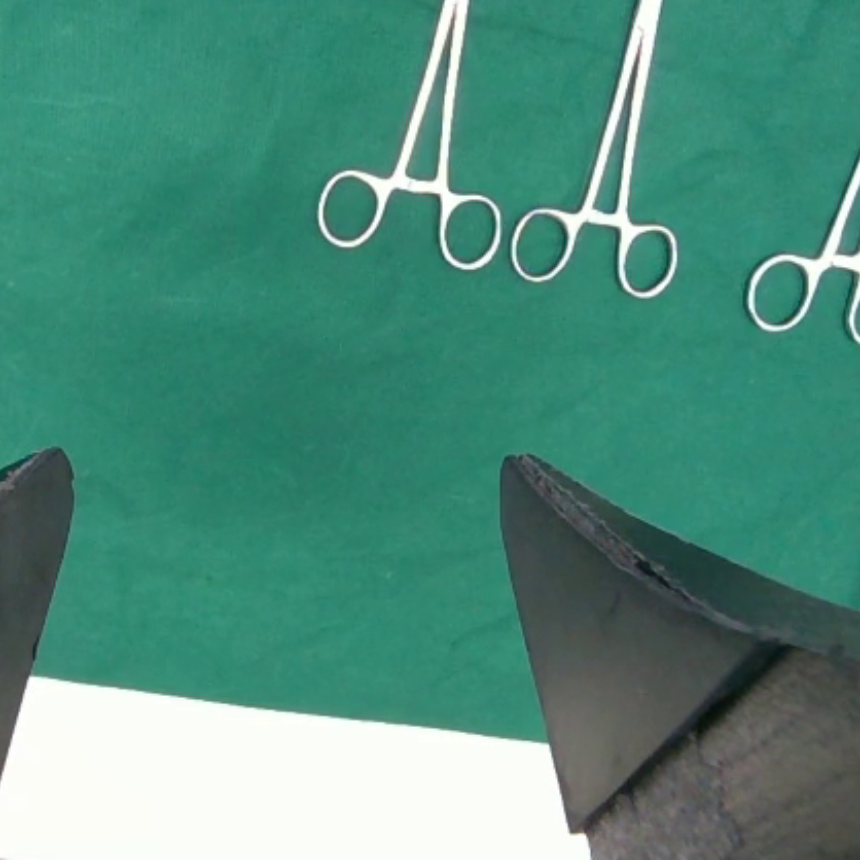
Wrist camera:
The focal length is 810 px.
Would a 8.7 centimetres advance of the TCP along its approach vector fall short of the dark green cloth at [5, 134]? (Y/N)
Y
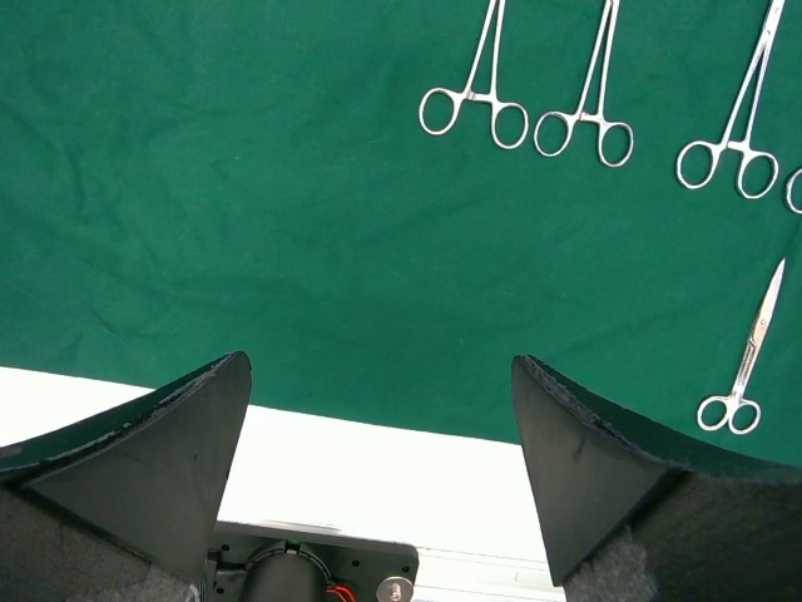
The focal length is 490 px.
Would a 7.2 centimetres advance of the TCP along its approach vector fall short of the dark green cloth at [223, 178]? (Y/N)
Y
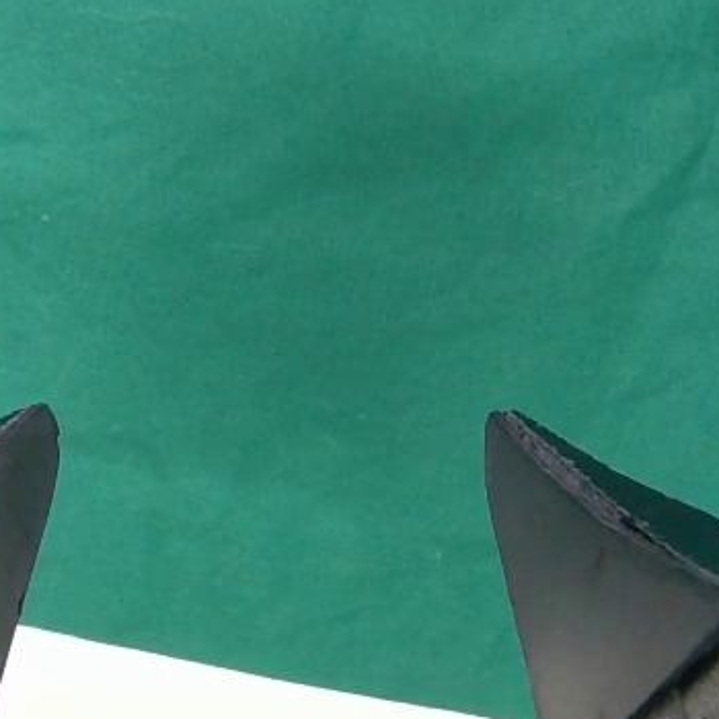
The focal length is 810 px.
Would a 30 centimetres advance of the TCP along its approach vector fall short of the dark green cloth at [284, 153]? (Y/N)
N
